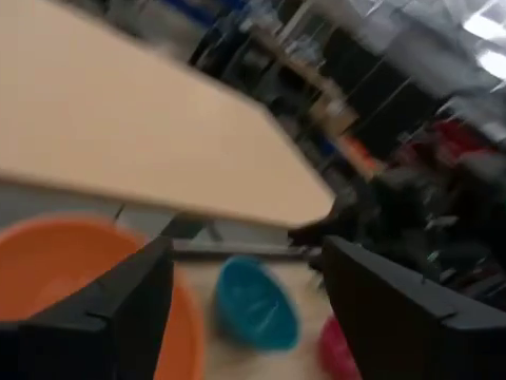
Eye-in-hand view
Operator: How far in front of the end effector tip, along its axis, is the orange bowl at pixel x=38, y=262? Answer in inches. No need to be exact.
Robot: 8 inches
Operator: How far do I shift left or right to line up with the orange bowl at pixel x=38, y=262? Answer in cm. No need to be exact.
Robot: left by 19 centimeters
